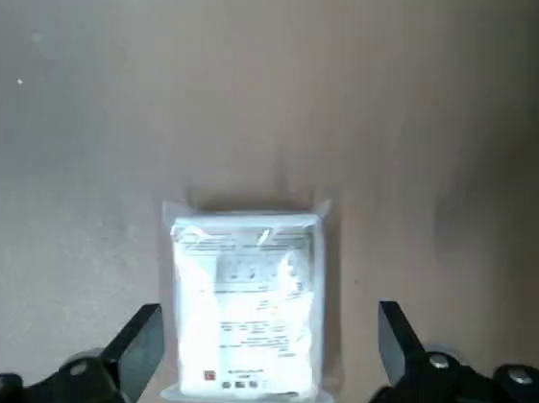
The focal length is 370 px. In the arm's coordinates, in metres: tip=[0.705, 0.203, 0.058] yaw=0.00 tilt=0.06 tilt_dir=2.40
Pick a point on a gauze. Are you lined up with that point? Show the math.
Gauze: pixel (247, 304)
Going straight down, the gripper lands at: (280, 276)
Error right in the picture: about -0.018 m
Error up in the picture: about -0.015 m
Picture right, in the arm's axes = (cos(yaw), sin(yaw)) = (cos(0.00), sin(0.00)) = (1.000, 0.000)
Picture up, in the arm's axes = (-sin(yaw), cos(yaw)) = (0.000, 1.000)
Move = error right * picture right + error up * picture up = -0.018 * (1.000, 0.000) + (-0.015) * (0.000, 1.000) = (-0.018, -0.015) m
Target = tip + move = (0.705, 0.203) + (-0.018, -0.015) = (0.687, 0.188) m
Distance to move = sqrt((-0.018)^2 + (-0.015)^2) = 0.023 m
Lined up (within 0.02 m)? 0.023 >= 0.02, so no
